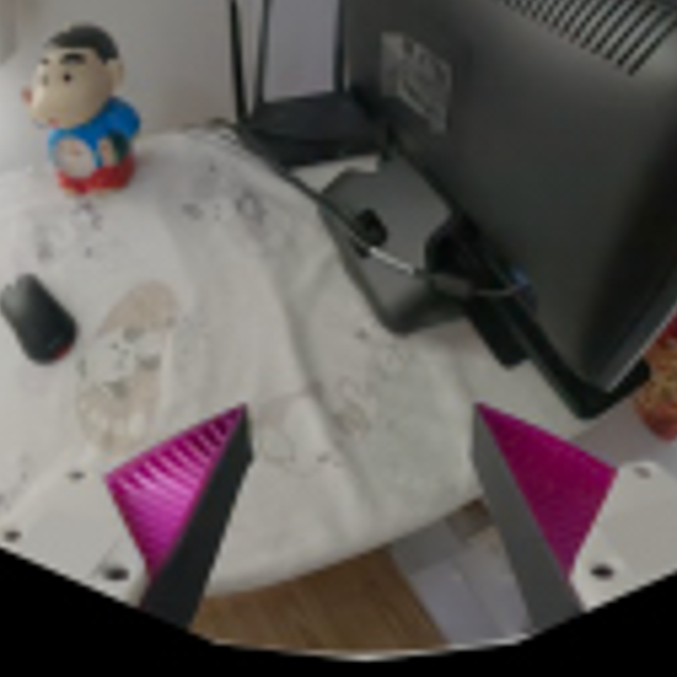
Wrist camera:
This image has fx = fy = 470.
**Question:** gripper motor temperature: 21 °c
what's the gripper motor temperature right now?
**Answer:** the gripper motor is at 21 °c.

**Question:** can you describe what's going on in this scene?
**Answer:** a gripper with pink inner pads is held open over a table covered with a pale, patterned cloth. on the table there's a dark mouse, a cartoon-style figurine in a blue top, and a black monitor seen from behind. a black device with upright antennas sits near the back, and some wooden floor shows below the table edge.

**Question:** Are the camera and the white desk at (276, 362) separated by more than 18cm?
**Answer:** yes

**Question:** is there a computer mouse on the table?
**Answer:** yes, there's a dark one on the left side.

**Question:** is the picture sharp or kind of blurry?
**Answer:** it's kind of blurry, with fine details looking soft.

